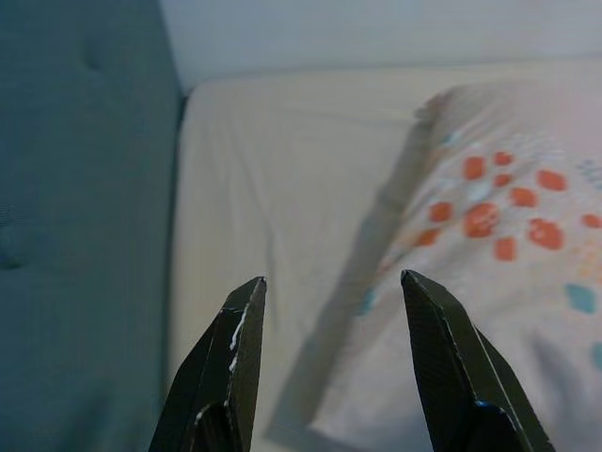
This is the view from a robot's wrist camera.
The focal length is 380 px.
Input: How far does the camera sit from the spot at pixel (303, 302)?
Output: roughly 45 centimetres
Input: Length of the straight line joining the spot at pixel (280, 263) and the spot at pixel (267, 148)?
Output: roughly 25 centimetres
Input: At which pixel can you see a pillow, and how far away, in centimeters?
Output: (508, 217), 38 centimetres
